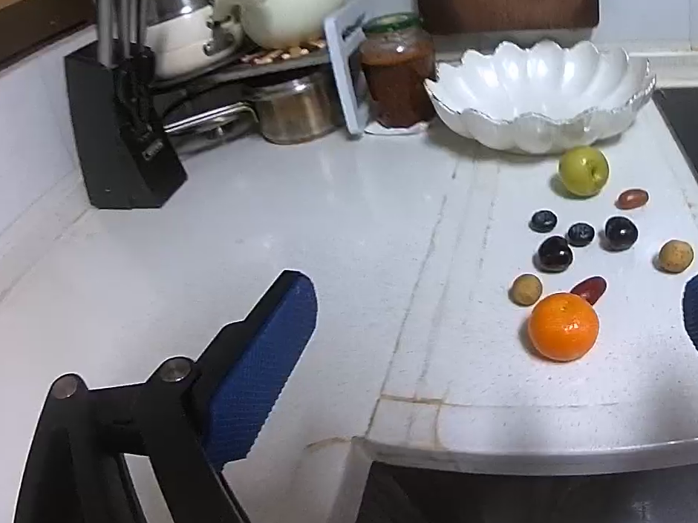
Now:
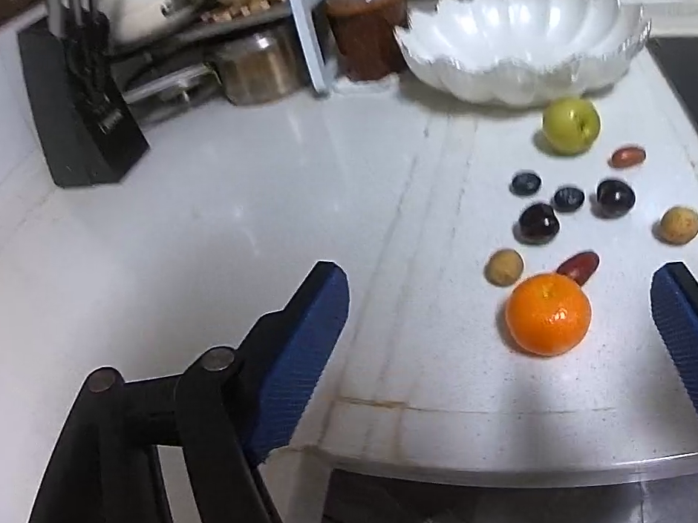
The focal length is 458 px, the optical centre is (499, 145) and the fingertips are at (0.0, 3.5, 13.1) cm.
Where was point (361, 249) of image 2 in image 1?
[397, 275]
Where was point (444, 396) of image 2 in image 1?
[475, 394]
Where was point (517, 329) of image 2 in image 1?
[538, 338]
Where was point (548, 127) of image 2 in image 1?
[563, 173]
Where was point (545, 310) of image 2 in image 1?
[562, 322]
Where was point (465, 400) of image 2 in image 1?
[493, 397]
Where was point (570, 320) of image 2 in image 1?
[583, 329]
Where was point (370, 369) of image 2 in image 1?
[411, 372]
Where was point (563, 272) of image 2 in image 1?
[577, 293]
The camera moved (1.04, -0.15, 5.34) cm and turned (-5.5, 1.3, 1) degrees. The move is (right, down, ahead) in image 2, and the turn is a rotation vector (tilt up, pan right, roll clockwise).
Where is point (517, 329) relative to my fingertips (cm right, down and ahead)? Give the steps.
Match in image 1: (538, 338)
Lens distortion: too large to triangulate
Estimated depth ≈ 21.8 cm
Right of the camera ≈ 1.0 cm
Down from the camera ≈ 9.3 cm
From the fingertips = (right, down, depth) - fingertips = (1.0, 9.3, 21.8) - (0.0, 3.5, 13.1) = (1.0, 5.8, 8.7) cm
Is that point where the fingertips would close? no
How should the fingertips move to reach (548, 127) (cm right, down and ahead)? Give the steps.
Match in image 1: (563, 173)
Lens distortion: small
Without the rotation = (563, 173) rotated by (5.5, -1.3, -1) degrees = (552, 128)
Disparity in x = 552 - 548 = 4 px, too small to triangulate
Estimated depth ≈ 36.9 cm
Right of the camera = (x - centre x) · depth / focal length = (548 - 499) · 36.9 / 458 = 3.9 cm
Down from the camera = (y - centre y) · depth / focal length = (127 - 145) · 36.9 / 458 = -1.5 cm
From the fingertips = (right, down, depth) - fingertips = (3.9, -1.5, 36.9) - (0.0, 3.5, 13.1) = (3.9, -5.0, 23.8) cm
Is that point where the fingertips would close? no
